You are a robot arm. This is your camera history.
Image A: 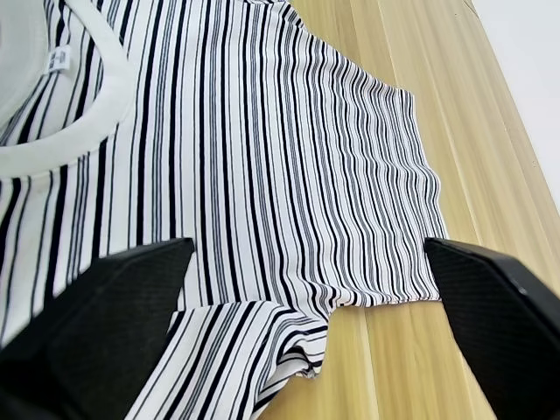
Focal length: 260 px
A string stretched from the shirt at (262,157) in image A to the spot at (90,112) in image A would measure 0.127 m.
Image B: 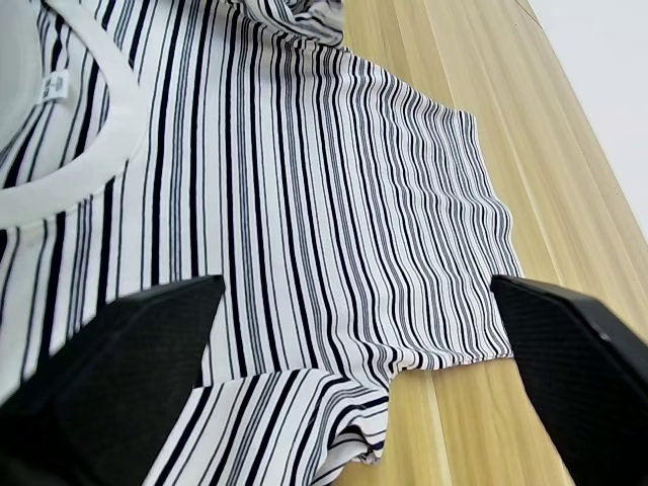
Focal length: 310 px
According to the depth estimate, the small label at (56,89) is 0.167 m from the camera.
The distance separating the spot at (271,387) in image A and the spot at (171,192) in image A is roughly 0.142 m.
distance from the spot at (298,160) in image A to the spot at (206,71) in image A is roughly 0.114 m
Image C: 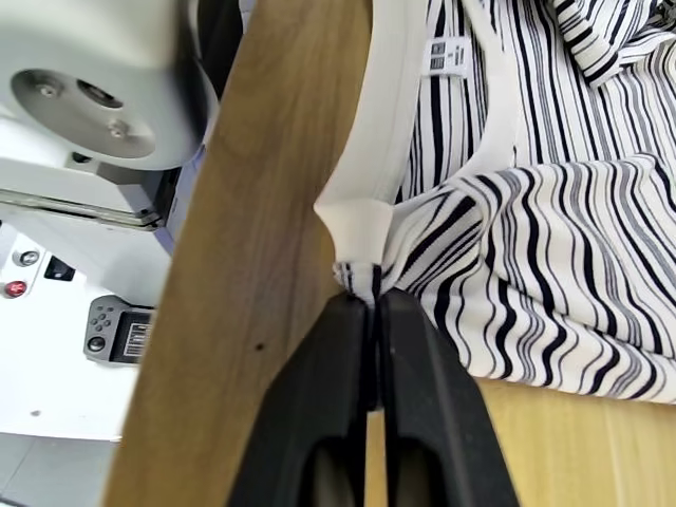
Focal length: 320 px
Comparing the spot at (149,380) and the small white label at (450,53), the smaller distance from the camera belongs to the spot at (149,380).
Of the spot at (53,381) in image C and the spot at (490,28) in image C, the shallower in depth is the spot at (490,28) in image C.
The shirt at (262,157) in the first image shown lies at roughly 0.241 m from the camera.
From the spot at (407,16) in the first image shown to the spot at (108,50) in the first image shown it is 0.597 m.
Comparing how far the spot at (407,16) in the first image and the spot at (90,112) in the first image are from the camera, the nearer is the spot at (90,112) in the first image.
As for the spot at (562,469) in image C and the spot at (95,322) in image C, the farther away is the spot at (95,322) in image C.
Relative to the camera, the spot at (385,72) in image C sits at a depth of 0.133 m.
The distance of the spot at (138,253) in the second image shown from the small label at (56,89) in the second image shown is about 0.104 m.
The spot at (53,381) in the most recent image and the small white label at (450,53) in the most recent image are 0.852 m apart.
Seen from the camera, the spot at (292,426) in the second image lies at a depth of 0.152 m.
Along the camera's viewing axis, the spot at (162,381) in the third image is 0.081 m out.
